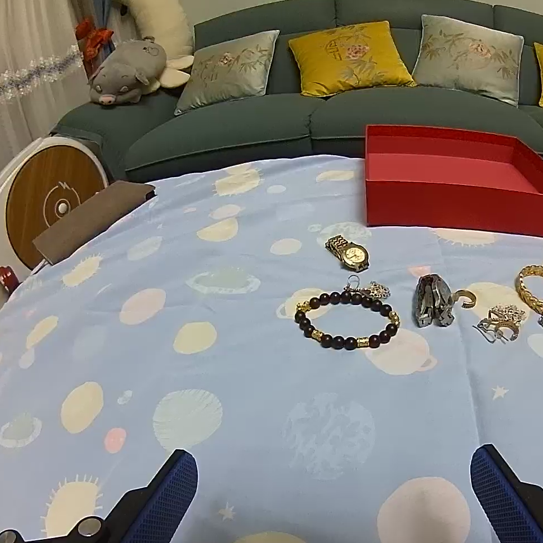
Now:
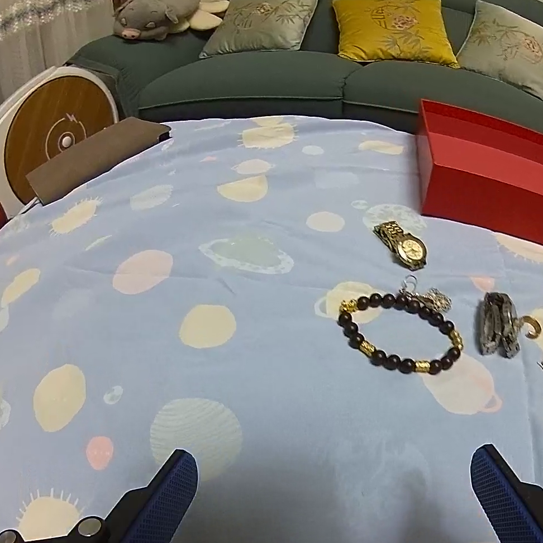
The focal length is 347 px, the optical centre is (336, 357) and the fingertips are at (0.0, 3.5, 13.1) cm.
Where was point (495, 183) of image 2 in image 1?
[431, 186]
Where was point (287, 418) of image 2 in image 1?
[256, 394]
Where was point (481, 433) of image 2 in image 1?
[419, 387]
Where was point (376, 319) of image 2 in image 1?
[326, 314]
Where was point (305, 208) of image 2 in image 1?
[269, 238]
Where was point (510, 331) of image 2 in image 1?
[441, 303]
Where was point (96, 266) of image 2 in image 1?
[105, 307]
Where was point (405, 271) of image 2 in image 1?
[350, 273]
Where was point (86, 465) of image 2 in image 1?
[104, 452]
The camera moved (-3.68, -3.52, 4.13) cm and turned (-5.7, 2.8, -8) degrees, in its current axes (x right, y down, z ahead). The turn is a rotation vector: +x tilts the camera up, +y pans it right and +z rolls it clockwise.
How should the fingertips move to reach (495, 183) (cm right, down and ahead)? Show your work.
Same point in image 1: (431, 186)
Lens distortion: too large to triangulate
Depth by eye ≈ 22.6 cm
Right of the camera ≈ 12.5 cm
Down from the camera ≈ -13.6 cm
Offset = (right, down, depth) - fingertips = (12.5, -13.6, 22.6) - (0.0, 3.5, 13.1) = (12.5, -17.1, 9.5) cm
If I closed now, would that point be between the fingertips? no
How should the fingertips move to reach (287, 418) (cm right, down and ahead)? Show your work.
Same point in image 1: (256, 394)
Lens distortion: small
Corrected for the turn = (256, 394) rotated by (5.7, -2.8, 8) degrees = (236, 347)
Parallax in y = 347 - 418 = -71 px
Pixels from centre = 347 - 357 = -10 px
Depth = (focal length × move down - pixels from centre × move ahead) / parallax = (347 × (-3.52) - (-10) × 4.13) / (-71) = (-1221.44 - (-41.3)) / (-71) = -1180.14 / (-71) = 16.6 cm
Right of the camera = (x - centre x) × depth / focal length = (287 - 336) × 16.6 / 347 = -2.3 cm
Down from the camera = (y - centre y) × depth / focal length = (418 - 357) × 16.6 / 347 = 2.9 cm
Offset = (right, down, depth) - fingertips = (-2.3, 2.9, 16.6) - (0.0, 3.5, 13.1) = (-2.3, -0.6, 3.5) cm
If I closed now, would that point be between the fingertips? no
